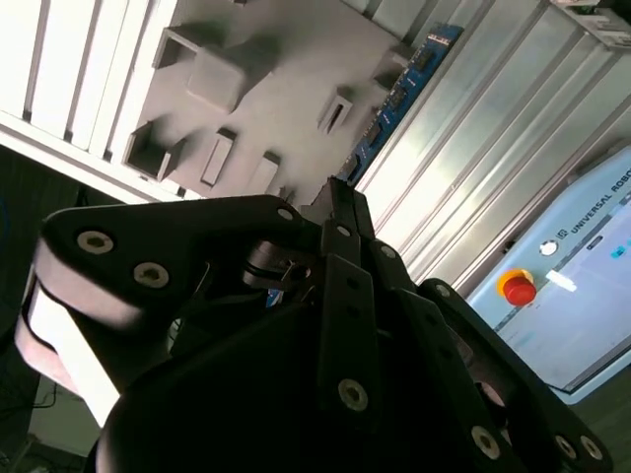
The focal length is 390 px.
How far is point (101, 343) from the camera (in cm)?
7.0
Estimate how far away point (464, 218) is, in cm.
40.6
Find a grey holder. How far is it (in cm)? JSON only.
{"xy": [148, 158], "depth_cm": 36.6}
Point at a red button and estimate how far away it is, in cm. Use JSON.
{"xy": [520, 291], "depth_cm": 38.0}
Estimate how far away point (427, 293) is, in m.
0.125
